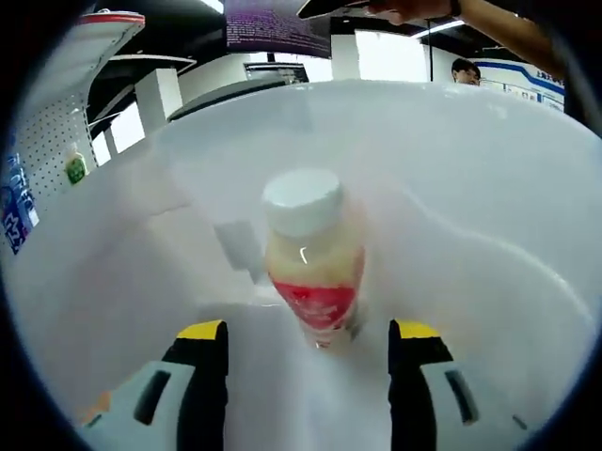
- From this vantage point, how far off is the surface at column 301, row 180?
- About 95 millimeters.
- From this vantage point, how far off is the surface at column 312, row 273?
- About 102 millimeters.
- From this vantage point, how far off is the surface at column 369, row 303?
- About 189 millimeters.
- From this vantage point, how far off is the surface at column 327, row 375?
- About 157 millimeters.
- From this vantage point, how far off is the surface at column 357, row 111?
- About 112 millimeters.
